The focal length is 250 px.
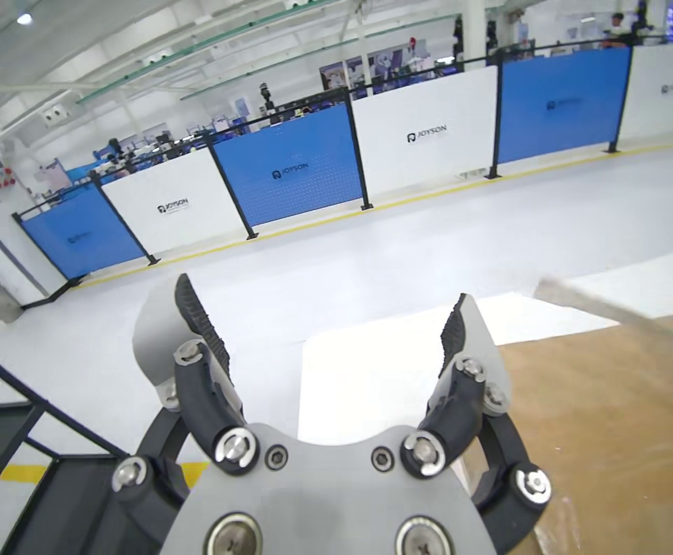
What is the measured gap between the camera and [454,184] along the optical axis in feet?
9.309

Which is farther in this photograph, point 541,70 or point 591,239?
point 541,70

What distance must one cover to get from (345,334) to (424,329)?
0.159 m

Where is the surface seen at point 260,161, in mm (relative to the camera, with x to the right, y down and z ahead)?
(-706, -1296, 2656)

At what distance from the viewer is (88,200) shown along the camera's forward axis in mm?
2834

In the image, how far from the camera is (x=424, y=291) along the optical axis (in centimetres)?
158.1

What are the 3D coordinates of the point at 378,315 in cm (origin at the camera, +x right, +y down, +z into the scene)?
(31.0, 19.8, 151.4)

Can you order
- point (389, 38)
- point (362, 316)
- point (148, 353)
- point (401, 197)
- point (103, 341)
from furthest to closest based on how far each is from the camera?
point (389, 38) → point (401, 197) → point (103, 341) → point (362, 316) → point (148, 353)

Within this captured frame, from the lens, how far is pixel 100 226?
3018 millimetres

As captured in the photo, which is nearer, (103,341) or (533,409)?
(533,409)

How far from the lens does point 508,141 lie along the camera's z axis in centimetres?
256.1

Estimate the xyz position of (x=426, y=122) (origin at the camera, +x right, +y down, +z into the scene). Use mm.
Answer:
(1008, -1613, 2475)

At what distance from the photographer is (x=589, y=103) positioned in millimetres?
2312

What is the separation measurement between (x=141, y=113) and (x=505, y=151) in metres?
5.779

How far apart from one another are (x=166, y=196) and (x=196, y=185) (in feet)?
1.357

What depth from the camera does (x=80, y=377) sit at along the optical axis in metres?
1.717

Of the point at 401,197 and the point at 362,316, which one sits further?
the point at 401,197

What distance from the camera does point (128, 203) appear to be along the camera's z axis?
2875 millimetres

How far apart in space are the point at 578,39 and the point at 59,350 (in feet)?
24.396

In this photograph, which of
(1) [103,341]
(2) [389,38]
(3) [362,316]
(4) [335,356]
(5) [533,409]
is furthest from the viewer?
(2) [389,38]

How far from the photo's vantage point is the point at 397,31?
3778mm

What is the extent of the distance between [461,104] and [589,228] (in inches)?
64.78

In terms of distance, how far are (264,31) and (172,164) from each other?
3160 mm
